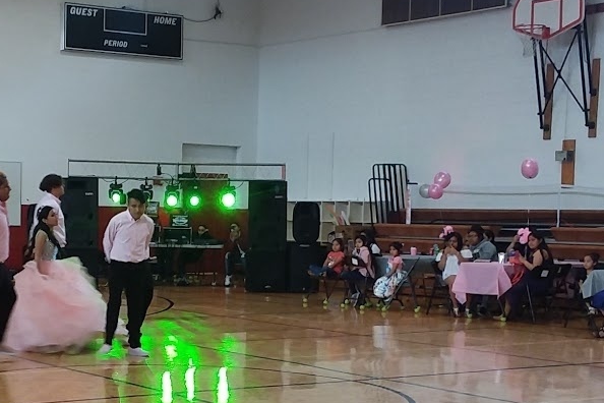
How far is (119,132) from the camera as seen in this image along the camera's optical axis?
21759 millimetres

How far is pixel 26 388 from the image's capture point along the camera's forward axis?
25.5 ft

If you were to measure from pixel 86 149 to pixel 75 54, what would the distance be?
1838 millimetres

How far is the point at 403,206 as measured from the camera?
64.2ft

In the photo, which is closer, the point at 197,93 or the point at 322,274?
the point at 322,274

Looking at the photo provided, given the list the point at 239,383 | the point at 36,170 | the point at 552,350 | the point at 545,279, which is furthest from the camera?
the point at 36,170

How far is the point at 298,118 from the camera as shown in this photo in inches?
890

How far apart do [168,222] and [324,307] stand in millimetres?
4996

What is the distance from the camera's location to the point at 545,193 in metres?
17.8

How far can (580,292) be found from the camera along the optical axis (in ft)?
48.5

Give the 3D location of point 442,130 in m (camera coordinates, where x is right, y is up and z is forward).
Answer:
(2.43, 1.21, 19.49)

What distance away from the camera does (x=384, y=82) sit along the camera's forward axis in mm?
20605

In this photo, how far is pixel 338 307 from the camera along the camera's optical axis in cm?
1647

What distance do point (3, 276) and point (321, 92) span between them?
13.4 meters

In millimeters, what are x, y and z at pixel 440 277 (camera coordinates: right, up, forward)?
(1975, -1092, 15871)

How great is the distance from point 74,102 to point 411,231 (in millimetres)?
7273

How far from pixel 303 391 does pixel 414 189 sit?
11920 millimetres

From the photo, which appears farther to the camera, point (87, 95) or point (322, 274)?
point (87, 95)

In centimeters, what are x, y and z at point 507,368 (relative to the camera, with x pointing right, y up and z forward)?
(180, -148, 975)

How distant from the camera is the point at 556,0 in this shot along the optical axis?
17.1 metres

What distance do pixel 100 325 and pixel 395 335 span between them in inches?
150

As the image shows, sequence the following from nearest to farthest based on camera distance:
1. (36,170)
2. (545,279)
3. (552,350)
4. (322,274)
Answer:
(552,350), (545,279), (322,274), (36,170)

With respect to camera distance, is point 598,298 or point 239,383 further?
point 598,298
